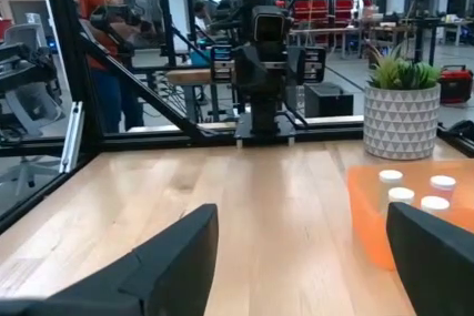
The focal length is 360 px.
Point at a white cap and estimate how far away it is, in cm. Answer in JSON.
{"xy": [434, 204], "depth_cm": 37.2}
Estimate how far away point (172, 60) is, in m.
2.10
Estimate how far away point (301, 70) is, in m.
0.56
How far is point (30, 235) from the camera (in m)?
0.47
